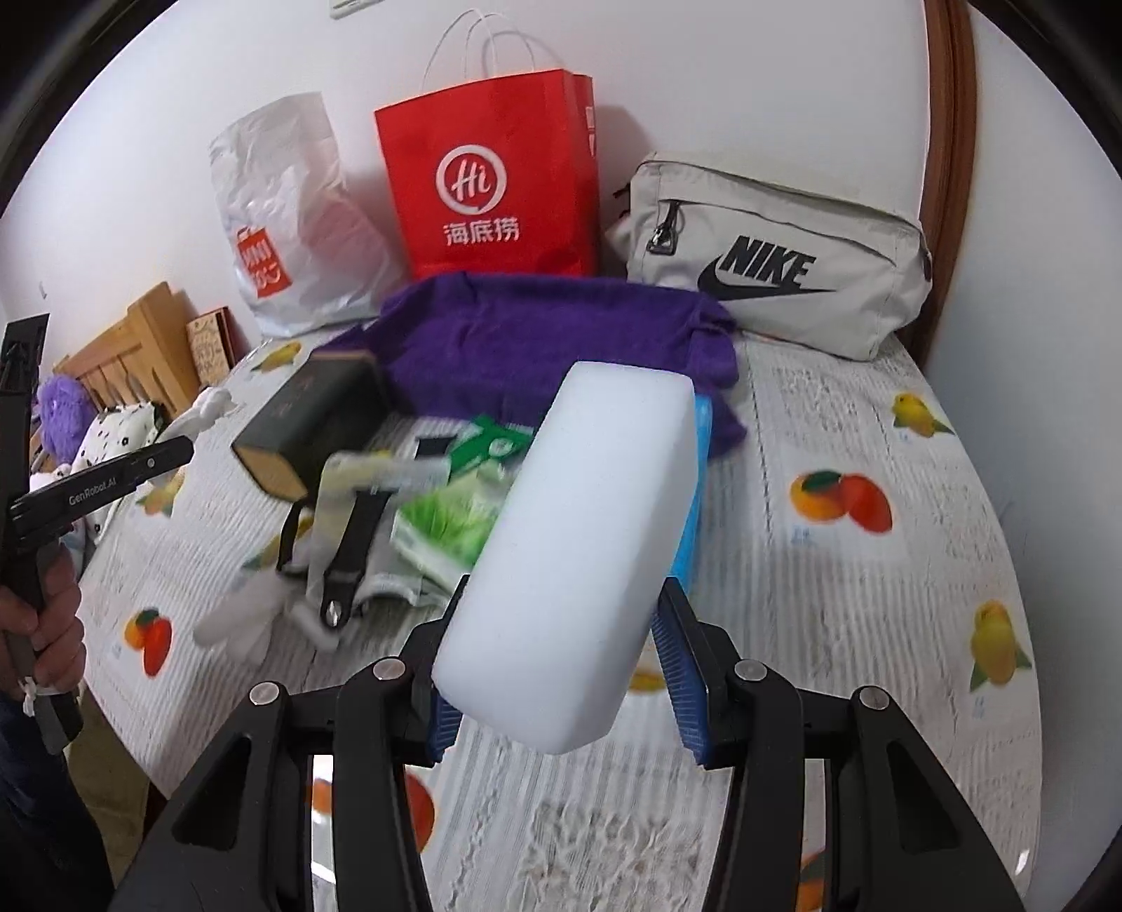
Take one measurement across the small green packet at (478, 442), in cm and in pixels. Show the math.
True size: about 5.4 cm
Edge pixels: (449, 452), (518, 430)
Size in the image = sqrt((518 - 449)^2 + (452 - 430)^2) = 72 px
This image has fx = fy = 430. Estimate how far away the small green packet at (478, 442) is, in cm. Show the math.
Distance = focal length * true size / size in the image = 430 * 5.4 / 72 = 32.2 cm
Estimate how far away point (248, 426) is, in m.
0.27
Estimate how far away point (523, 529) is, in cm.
8.9
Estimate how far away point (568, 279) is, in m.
0.44
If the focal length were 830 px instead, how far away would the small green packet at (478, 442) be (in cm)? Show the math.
Distance = focal length * true size / size in the image = 830 * 5.4 / 72 = 62.2 cm
